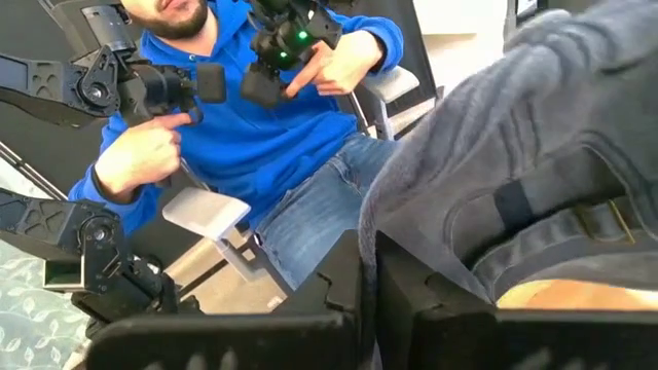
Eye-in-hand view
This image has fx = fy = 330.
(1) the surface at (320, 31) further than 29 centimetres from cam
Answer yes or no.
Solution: yes
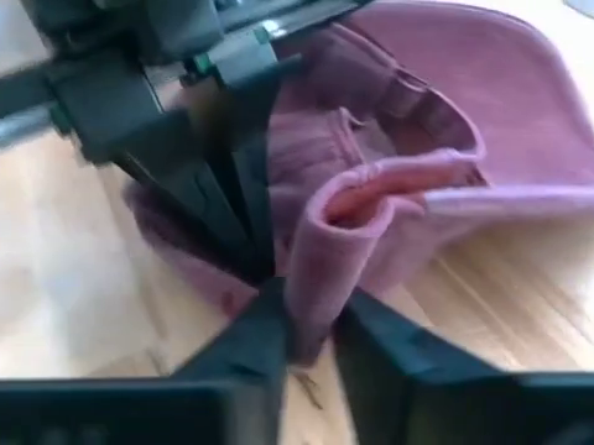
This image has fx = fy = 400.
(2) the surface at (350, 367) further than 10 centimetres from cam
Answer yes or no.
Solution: no
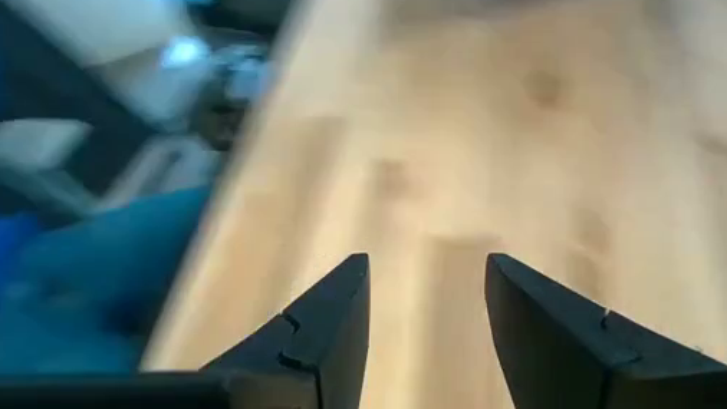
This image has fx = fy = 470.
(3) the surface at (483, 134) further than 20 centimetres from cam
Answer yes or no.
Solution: yes
